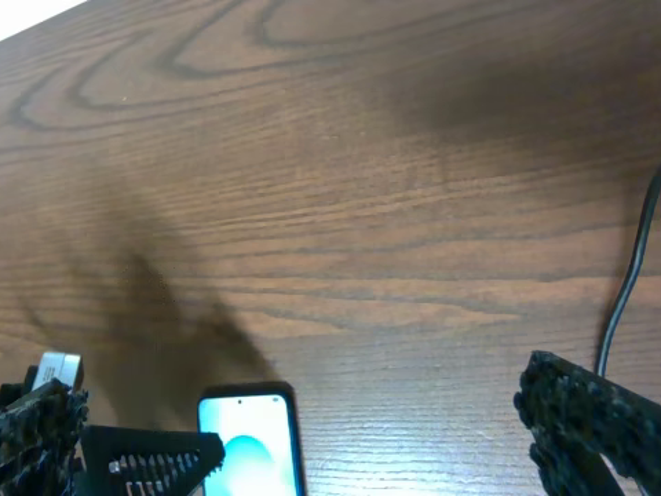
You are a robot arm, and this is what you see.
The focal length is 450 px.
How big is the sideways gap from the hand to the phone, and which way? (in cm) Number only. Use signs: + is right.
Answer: -2.5
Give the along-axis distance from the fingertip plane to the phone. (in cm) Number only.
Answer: 16.7
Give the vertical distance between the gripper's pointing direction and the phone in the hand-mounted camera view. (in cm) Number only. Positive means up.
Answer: -16.8
